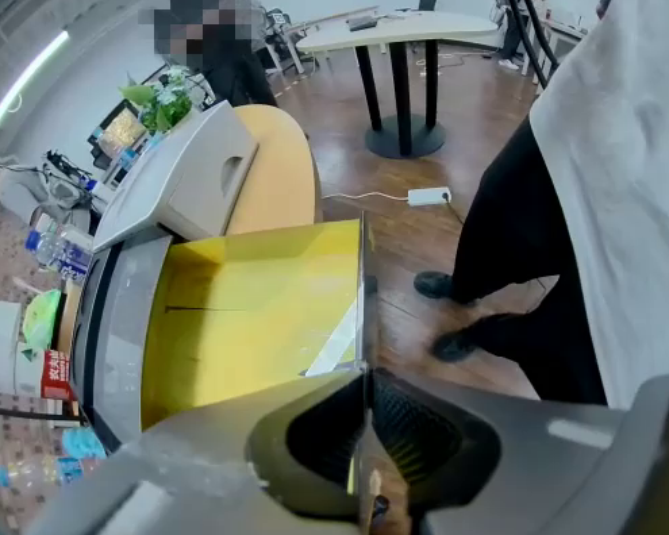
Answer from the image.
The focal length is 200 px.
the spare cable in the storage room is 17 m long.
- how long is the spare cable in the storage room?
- the spare cable is 17 m long.
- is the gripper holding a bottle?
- no, there's no bottle between its fingers.
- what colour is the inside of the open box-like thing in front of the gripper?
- yellow
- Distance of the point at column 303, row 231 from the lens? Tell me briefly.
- About 15.4 centimeters from the camera.
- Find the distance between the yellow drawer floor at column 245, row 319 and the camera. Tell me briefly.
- Depth: 16.4 centimeters.
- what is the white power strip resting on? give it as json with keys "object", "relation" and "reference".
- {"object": "white power strip", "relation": "on", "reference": "floor"}
